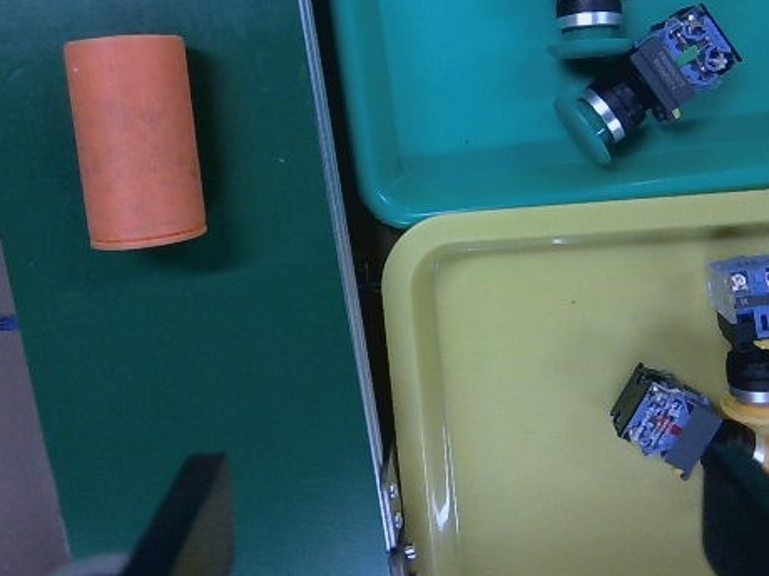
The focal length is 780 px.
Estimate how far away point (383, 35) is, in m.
0.38
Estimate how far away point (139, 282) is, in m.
0.34
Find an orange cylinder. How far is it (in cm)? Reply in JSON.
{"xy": [127, 80], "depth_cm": 29.4}
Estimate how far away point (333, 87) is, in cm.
37.8
